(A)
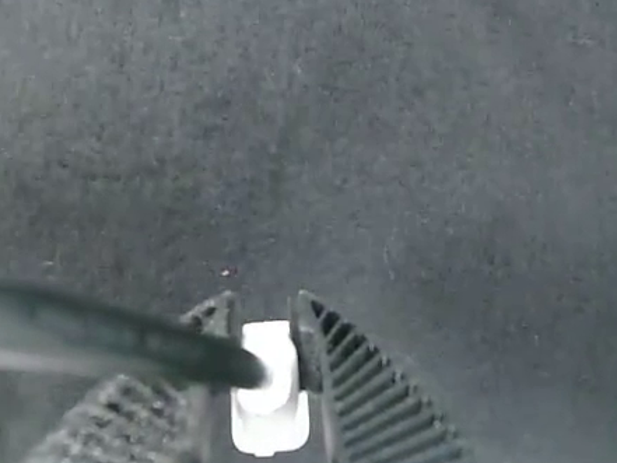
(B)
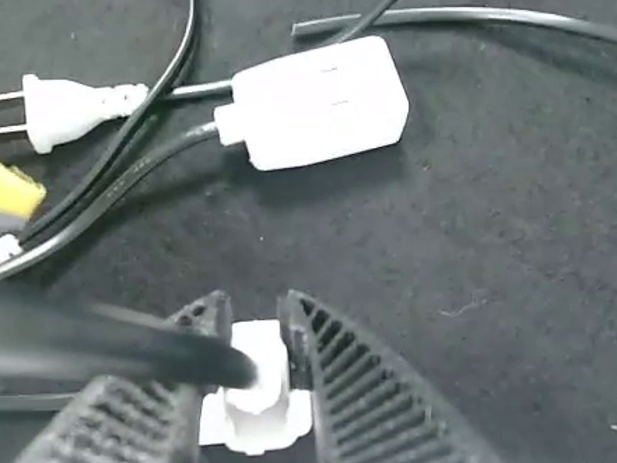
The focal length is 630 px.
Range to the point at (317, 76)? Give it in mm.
189

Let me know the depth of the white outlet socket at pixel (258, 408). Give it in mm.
116

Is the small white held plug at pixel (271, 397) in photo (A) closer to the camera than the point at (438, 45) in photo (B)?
yes

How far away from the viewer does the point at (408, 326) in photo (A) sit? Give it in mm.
187

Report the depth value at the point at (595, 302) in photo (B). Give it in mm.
186

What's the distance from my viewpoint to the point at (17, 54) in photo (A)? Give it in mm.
203

